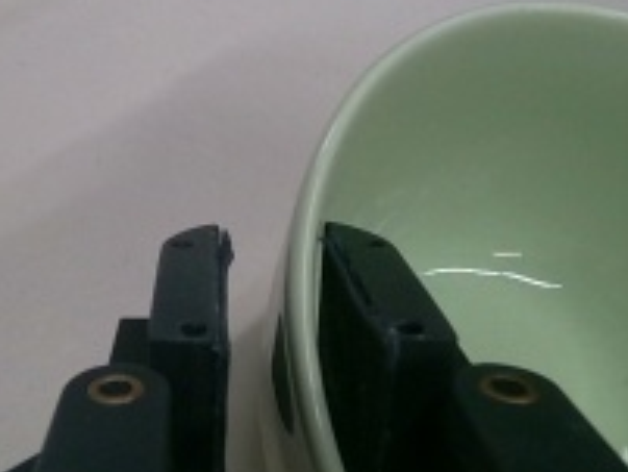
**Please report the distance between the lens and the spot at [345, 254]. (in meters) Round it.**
~0.09 meters.

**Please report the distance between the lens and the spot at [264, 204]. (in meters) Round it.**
~0.16 meters.

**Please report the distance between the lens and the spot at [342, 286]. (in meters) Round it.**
~0.08 meters.

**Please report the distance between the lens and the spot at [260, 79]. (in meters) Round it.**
~0.17 meters.

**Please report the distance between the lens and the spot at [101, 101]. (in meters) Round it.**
~0.15 meters.

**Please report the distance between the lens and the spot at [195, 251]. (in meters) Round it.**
~0.09 meters.

